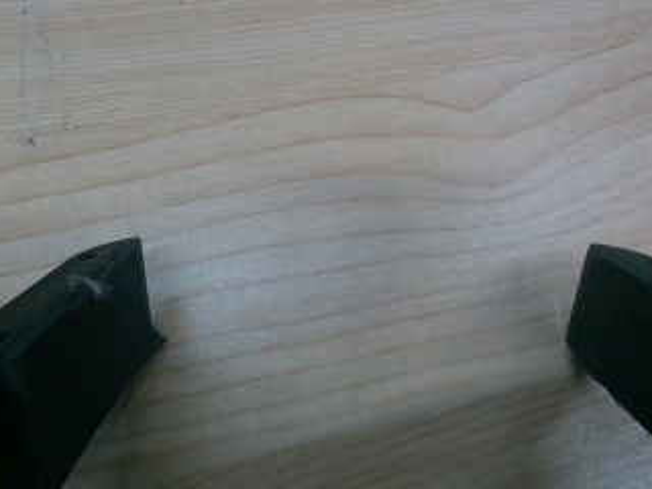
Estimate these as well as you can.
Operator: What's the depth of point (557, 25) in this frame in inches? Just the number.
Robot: 5.6
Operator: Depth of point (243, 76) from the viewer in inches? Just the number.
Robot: 5.2
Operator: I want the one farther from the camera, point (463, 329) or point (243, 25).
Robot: point (243, 25)
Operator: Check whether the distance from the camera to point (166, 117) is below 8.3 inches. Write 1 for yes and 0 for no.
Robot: 1
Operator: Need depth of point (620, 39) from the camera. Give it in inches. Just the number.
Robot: 5.5
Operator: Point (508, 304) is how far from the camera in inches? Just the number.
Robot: 4.0
